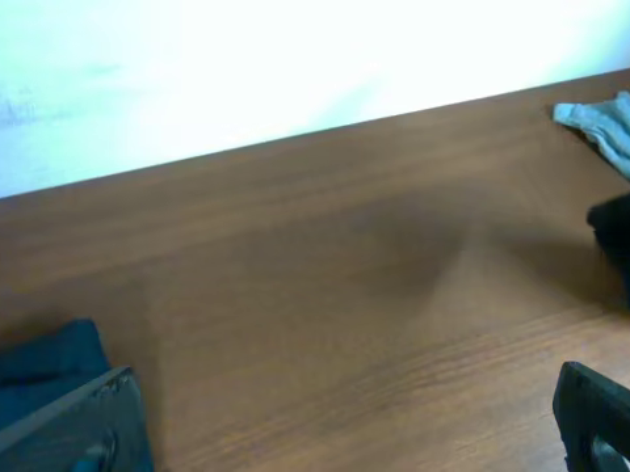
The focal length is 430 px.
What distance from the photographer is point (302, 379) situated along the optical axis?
487 mm

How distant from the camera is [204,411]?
471 millimetres

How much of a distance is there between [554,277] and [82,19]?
0.630 meters

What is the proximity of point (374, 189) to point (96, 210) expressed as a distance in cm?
38.4

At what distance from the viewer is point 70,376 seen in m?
0.427

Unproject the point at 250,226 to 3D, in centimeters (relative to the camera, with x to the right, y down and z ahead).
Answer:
(-8.7, -1.3, 58.8)

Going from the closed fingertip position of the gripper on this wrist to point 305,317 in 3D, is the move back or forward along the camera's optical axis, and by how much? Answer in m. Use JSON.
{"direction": "forward", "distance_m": 0.429}

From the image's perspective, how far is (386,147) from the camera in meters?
0.662

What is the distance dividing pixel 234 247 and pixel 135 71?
9.33 inches

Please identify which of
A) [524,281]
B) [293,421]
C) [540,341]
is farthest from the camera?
[524,281]

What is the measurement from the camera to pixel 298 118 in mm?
646

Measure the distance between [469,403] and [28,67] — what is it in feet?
1.978

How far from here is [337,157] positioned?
650mm

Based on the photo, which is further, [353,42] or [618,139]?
[618,139]

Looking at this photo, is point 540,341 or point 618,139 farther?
point 618,139

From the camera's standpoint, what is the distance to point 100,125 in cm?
55.7

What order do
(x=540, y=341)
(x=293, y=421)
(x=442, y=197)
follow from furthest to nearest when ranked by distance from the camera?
(x=442, y=197), (x=540, y=341), (x=293, y=421)

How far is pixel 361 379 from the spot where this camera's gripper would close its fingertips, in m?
0.415

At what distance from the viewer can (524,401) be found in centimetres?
47.2

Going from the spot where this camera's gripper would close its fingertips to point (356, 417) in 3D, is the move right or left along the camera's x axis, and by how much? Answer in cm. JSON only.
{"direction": "right", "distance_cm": 3.9}

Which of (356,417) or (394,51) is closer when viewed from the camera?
(356,417)

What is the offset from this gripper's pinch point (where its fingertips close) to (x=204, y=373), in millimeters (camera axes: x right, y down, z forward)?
(-131, 121, 397)

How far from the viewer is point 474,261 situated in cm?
56.3

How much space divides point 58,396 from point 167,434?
11.1 cm

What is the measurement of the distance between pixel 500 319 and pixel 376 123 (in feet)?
1.179

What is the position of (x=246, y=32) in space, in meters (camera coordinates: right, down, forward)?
(-0.079, -0.237, 0.503)

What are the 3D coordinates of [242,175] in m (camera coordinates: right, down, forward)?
(-0.104, -0.089, 0.632)
